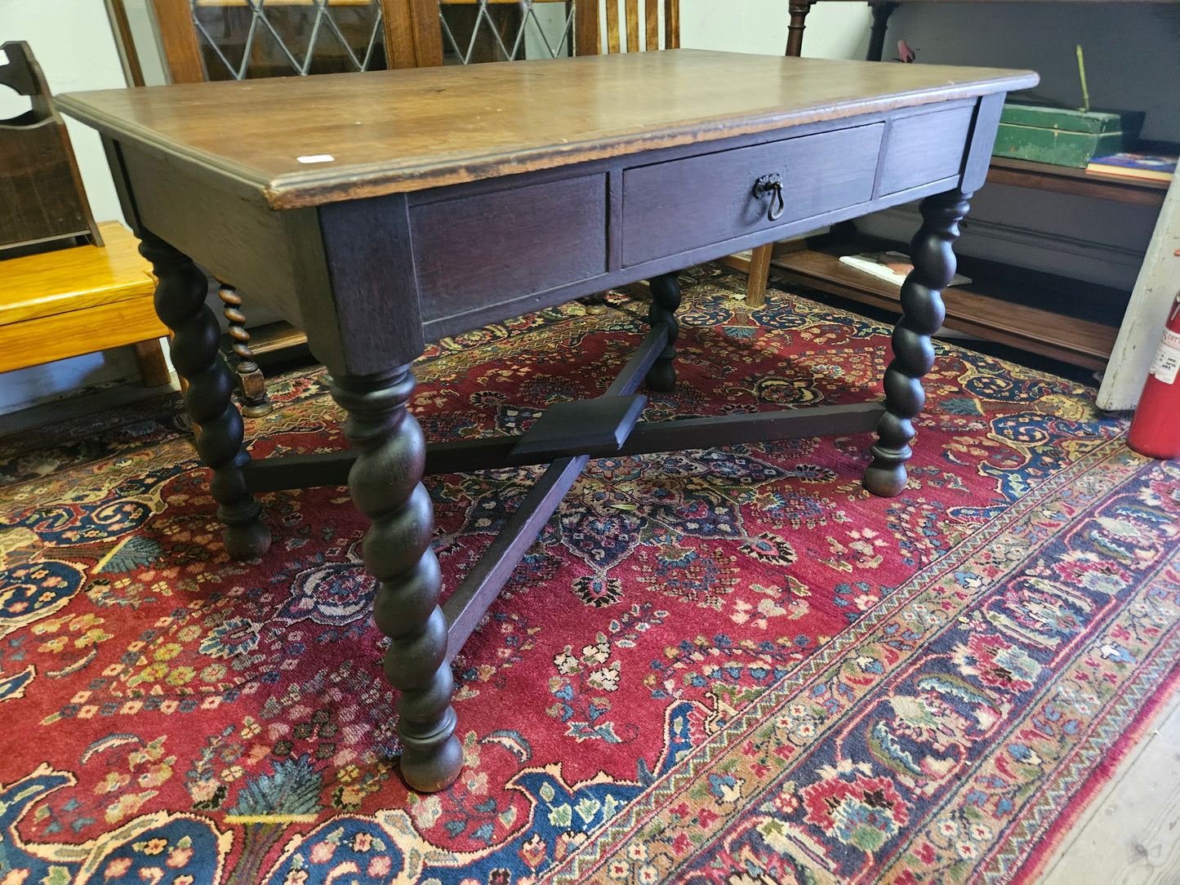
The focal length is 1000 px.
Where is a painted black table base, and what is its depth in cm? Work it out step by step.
Pixel: (565, 450)
Edges: (229, 526), (931, 361)
Apparent span = sqrt((931 - 229)**2 + (526 - 361)**2) = 721 px
Real span ~ 123.6 cm
Depth = focal length * real span / apparent span = 1000 * 123.6 / 721 = 171.4 cm
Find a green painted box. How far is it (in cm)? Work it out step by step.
Pixel: (1065, 134)
Edges: (996, 135), (1137, 132)
Apparent span = sqrt((1137 - 996)**2 + (135 - 132)**2) = 141 px
Real span ~ 35.2 cm
Depth = focal length * real span / apparent span = 1000 * 35.2 / 141 = 249.6 cm
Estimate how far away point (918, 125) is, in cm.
169.5
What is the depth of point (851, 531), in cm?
193.3
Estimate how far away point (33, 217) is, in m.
2.119
